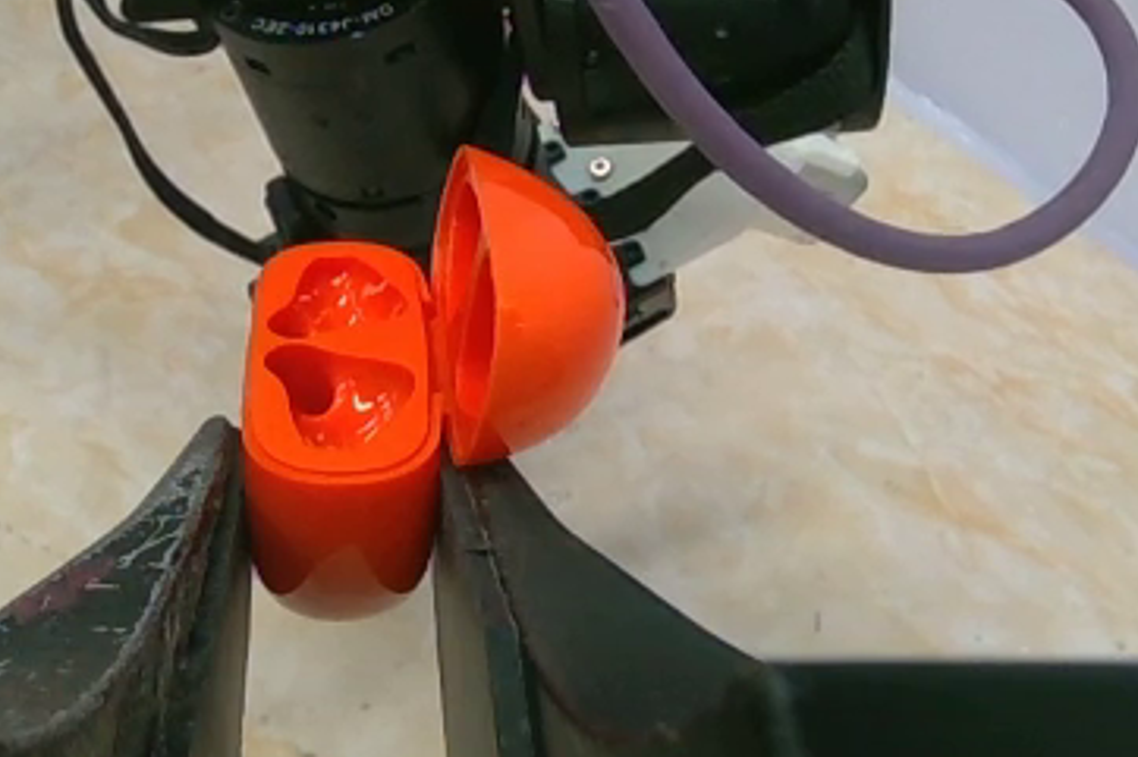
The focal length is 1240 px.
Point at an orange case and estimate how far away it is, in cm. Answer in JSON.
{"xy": [378, 365], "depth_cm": 13.2}
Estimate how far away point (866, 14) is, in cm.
21.1
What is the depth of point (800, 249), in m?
0.571
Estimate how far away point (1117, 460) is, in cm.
49.2
